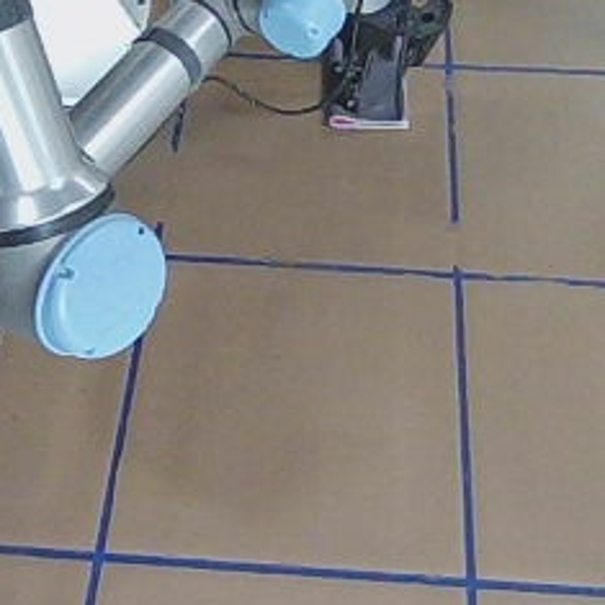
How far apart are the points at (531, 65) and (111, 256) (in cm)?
95.6
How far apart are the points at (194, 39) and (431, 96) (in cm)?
55.8
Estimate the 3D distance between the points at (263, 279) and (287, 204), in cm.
13.1
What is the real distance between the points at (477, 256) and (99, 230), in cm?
67.1
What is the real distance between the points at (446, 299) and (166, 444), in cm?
40.0
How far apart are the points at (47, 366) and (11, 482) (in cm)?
15.3
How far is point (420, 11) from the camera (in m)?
1.055
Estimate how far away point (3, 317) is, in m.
0.776
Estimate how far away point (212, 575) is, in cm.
100.8
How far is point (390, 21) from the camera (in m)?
1.070
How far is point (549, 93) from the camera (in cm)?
142.4
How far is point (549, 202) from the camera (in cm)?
130.7
